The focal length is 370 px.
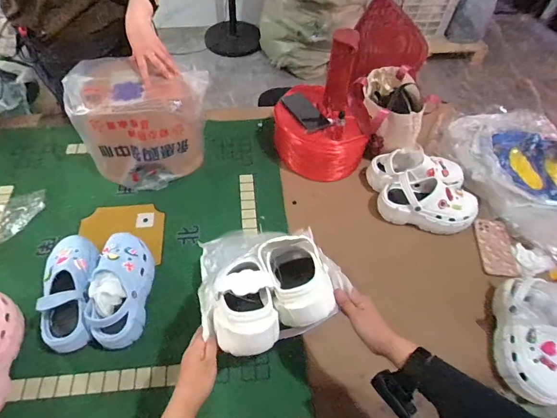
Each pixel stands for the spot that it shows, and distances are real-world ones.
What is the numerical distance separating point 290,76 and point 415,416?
6.445ft

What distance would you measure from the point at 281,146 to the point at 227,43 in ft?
4.663

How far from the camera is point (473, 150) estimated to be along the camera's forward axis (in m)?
1.010

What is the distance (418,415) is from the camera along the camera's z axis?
0.533 m

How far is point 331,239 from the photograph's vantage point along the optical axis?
962 millimetres

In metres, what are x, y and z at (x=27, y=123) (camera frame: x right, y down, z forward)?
(-0.786, -0.267, 1.157)

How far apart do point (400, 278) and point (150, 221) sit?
0.634 m

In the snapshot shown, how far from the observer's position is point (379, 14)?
4.019 ft

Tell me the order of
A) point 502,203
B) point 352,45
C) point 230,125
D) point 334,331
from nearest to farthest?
1. point 334,331
2. point 352,45
3. point 502,203
4. point 230,125

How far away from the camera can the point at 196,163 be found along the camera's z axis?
1.033 m

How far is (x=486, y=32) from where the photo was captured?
2067 mm

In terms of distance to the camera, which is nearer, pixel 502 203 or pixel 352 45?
pixel 352 45

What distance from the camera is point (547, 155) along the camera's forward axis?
97.9 cm

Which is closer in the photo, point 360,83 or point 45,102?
point 360,83

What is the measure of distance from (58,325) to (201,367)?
0.367 metres

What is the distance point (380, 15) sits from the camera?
1.219 m

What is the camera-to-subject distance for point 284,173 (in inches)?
41.38

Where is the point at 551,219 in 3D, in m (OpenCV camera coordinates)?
(0.686, 0.027, 0.929)

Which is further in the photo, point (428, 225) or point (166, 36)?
point (166, 36)

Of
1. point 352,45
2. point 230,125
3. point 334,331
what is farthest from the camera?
point 230,125

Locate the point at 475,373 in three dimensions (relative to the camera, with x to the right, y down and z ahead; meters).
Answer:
(0.423, 0.353, 0.795)

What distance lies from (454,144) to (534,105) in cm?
129.8

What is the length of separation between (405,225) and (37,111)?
1.192 m
